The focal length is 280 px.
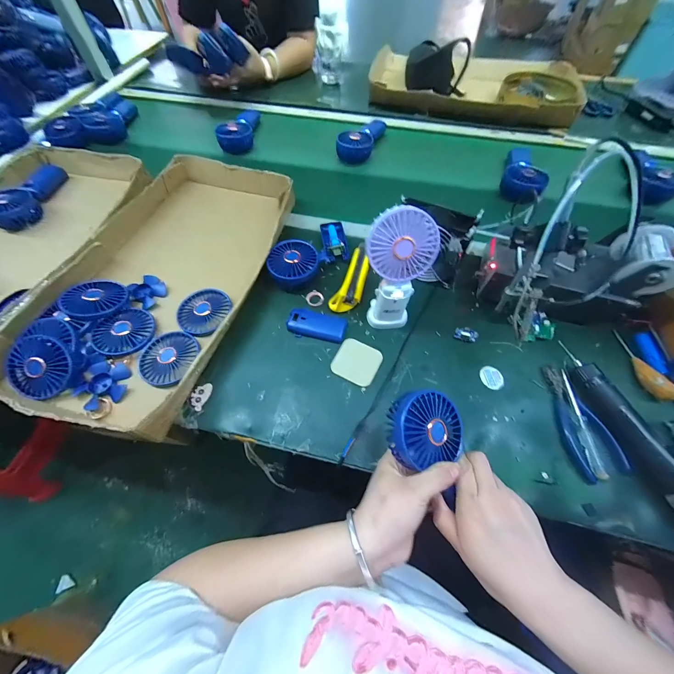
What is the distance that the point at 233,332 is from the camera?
0.458 meters

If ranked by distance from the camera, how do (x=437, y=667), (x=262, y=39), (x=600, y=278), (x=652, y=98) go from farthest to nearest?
(x=262, y=39) > (x=652, y=98) > (x=600, y=278) > (x=437, y=667)

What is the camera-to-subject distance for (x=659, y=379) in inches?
15.49

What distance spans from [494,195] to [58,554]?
1.623m

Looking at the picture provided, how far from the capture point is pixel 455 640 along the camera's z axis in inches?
8.51

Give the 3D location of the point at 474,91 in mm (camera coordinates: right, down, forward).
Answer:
(385, -684, 791)

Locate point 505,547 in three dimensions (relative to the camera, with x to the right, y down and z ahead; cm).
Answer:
(15.3, 19.0, 25.7)

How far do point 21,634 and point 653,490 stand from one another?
3.985 feet

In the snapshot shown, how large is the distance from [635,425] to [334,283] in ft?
1.503

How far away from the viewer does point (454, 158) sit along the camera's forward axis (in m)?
0.775

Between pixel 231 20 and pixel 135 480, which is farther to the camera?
pixel 135 480

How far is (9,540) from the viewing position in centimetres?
93.1

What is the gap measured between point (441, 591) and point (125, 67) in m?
1.418

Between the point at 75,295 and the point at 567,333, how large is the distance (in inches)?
30.06

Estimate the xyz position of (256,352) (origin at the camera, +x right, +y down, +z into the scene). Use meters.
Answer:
(-0.126, 0.024, 0.445)

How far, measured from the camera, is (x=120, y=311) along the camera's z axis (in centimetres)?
46.2

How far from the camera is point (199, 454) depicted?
1.033 metres

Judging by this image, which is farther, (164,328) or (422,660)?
(164,328)

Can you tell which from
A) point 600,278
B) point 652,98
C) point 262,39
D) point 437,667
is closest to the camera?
point 437,667

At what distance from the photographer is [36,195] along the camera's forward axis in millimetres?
573

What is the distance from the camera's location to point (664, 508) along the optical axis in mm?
333

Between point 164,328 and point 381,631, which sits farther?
point 164,328

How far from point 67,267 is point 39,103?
67.7cm
